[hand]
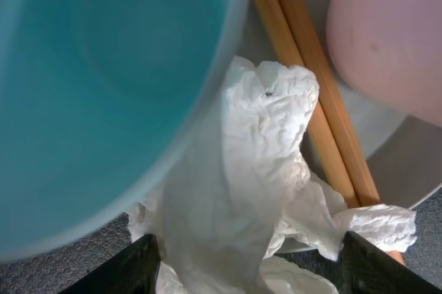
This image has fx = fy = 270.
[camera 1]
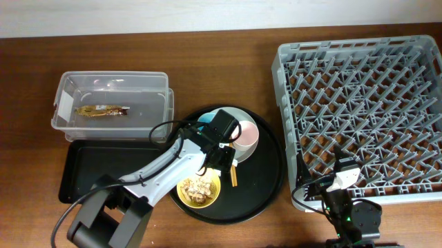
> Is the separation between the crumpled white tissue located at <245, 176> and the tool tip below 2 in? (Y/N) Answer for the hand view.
Y
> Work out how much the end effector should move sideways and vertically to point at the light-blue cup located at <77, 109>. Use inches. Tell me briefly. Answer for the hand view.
Jog 2.8 in to the left and 1.5 in up.
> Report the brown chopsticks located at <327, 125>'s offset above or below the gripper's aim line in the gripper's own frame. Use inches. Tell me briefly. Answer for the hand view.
Roughly 1.4 in up.
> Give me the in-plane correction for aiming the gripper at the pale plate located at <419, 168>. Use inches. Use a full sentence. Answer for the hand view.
The offset is 2.9 in to the right and 0.6 in up.
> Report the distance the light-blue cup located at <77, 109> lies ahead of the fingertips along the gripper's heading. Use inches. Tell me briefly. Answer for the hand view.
I'd say 1.4 in.
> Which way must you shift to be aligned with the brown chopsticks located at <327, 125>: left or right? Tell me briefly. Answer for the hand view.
That's right.
